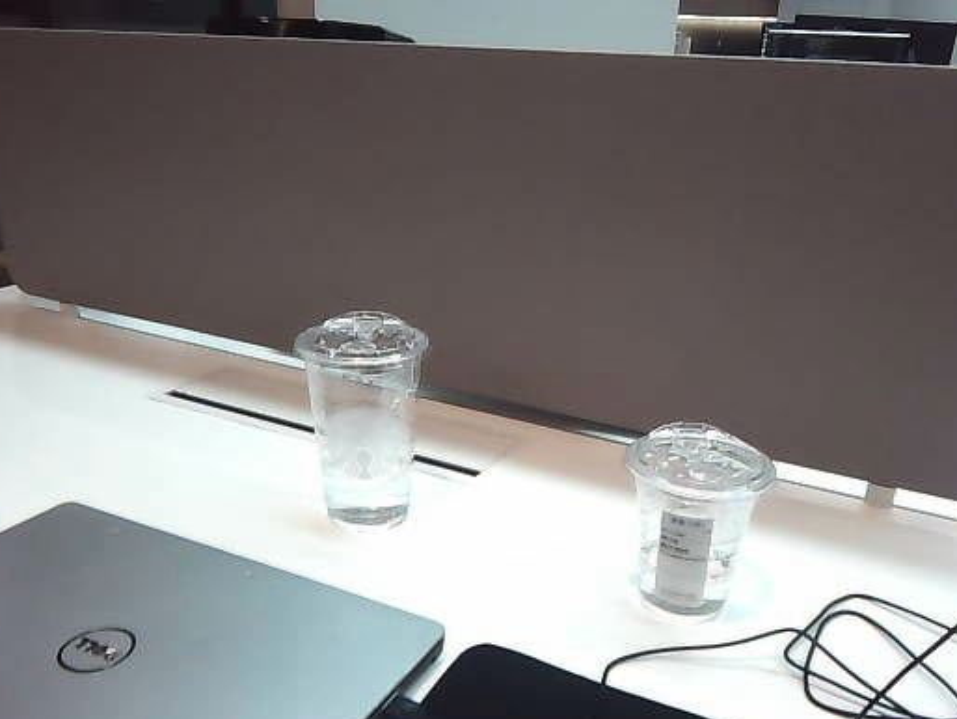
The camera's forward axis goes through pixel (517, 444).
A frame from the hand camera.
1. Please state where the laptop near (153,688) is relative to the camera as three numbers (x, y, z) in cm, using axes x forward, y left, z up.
[45.1, 19.3, -12.9]
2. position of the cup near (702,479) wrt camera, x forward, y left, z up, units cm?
[51.7, -11.3, -2.2]
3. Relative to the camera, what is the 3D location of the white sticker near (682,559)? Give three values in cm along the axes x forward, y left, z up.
[53.3, -10.4, -7.3]
